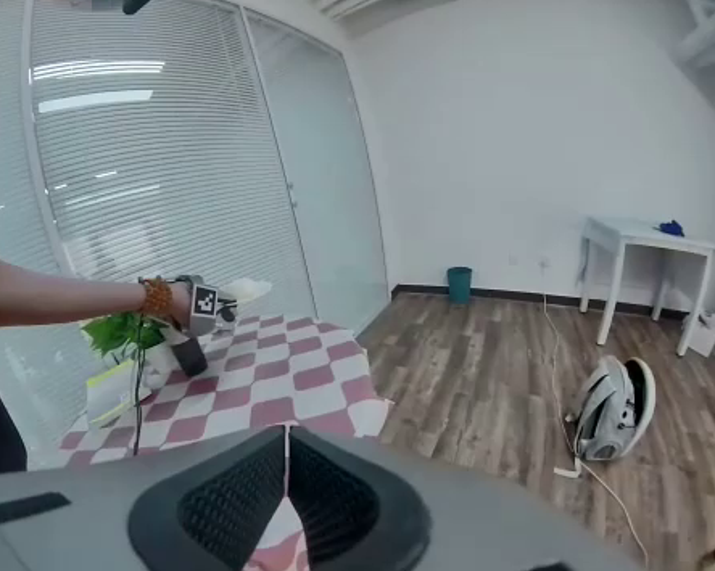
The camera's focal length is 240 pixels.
the spot at pixel (x=247, y=209) depth from viewpoint:
1.0 meters
nearer of the spot at pixel (x=366, y=201) and the spot at pixel (x=284, y=308):
The spot at pixel (x=284, y=308)
camera proximity the spot at pixel (x=480, y=359) vs the spot at pixel (x=252, y=401):
The spot at pixel (x=252, y=401)
the spot at pixel (x=284, y=203) distance to camera:
1.2 meters
